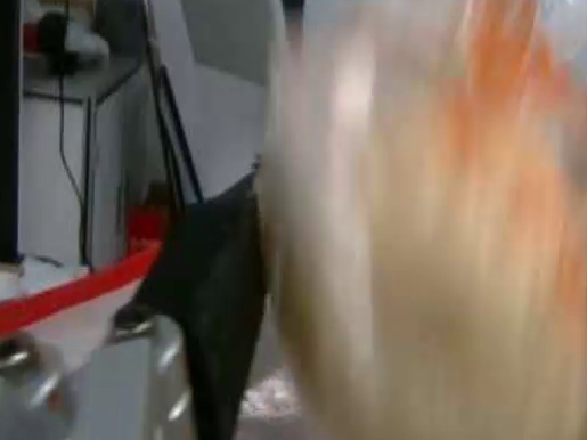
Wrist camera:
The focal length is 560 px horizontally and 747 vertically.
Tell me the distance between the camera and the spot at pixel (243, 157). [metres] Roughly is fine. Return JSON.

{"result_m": 2.8}

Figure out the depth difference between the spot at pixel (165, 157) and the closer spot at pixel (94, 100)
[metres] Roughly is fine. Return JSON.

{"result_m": 0.9}

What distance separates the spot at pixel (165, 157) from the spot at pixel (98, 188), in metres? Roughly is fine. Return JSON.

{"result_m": 0.7}

